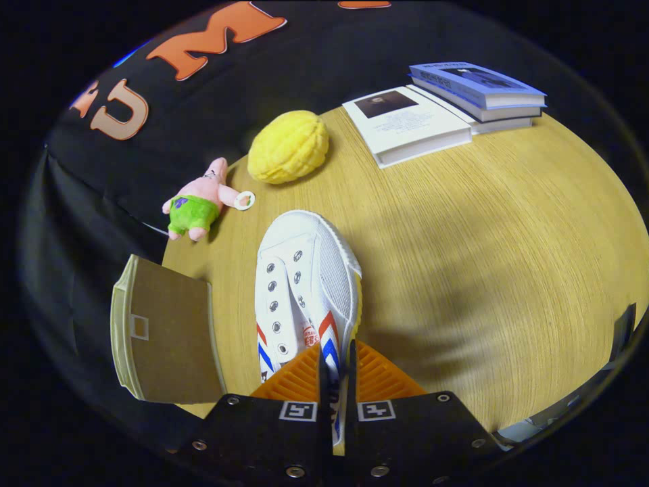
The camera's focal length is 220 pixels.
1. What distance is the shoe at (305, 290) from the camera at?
Roughly 149 millimetres.
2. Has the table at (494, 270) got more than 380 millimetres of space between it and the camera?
Nope.
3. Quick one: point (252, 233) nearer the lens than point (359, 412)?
Nope.
